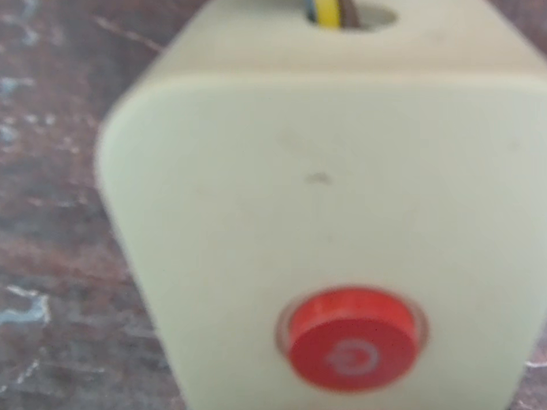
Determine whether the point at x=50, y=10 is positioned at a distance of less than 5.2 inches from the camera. Yes.
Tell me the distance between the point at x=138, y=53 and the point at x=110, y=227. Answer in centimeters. About 3.5 centimeters.
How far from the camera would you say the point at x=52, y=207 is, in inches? About 3.1 inches.
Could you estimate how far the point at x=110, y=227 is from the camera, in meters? About 0.081 meters.
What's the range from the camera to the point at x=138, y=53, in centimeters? About 5.9 centimeters.
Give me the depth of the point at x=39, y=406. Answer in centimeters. About 12.7 centimeters.
